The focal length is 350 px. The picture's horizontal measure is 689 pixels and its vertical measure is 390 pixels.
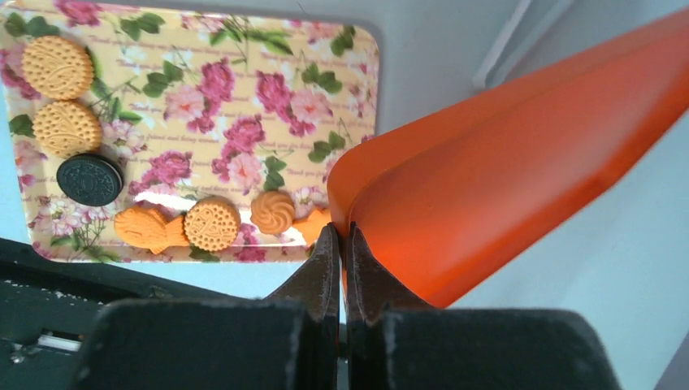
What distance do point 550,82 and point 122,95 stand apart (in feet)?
1.03

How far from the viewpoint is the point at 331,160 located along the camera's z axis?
329mm

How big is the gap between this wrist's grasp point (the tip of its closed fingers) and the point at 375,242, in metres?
0.03

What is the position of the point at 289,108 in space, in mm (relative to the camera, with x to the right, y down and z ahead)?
(-52, -77, 313)

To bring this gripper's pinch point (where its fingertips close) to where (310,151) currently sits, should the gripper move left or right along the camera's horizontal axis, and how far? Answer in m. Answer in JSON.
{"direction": "left", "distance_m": 0.032}

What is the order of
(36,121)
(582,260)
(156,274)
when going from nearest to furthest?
(36,121)
(156,274)
(582,260)

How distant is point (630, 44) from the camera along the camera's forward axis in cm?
17.7

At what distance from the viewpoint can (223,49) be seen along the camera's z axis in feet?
0.97

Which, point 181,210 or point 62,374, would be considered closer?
point 181,210

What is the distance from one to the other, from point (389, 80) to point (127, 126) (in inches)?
9.21

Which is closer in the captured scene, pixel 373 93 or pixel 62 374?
pixel 373 93

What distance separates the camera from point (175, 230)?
0.32 meters

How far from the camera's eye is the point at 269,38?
0.979 feet

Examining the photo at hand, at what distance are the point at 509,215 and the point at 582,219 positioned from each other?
18.6 centimetres

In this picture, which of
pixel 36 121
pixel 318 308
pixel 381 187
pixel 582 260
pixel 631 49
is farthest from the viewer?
pixel 582 260

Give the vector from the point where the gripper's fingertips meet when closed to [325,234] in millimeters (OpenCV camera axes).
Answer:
(-7, -2, -16)

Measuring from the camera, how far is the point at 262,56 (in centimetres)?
30.1

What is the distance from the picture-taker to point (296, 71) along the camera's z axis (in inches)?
12.10

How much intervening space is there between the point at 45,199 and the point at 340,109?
0.890ft

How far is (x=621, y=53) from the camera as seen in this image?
0.17m

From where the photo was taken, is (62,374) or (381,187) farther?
(62,374)

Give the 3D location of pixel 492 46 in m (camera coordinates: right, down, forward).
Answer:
(0.137, -0.140, 0.327)

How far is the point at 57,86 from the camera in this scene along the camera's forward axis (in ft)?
0.91

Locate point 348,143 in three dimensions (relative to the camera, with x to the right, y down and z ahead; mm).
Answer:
(1, -48, 328)

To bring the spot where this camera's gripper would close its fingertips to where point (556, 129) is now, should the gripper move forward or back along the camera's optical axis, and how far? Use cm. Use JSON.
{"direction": "forward", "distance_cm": 6.3}

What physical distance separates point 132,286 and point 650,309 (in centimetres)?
59.6

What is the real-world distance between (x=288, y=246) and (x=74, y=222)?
193 mm
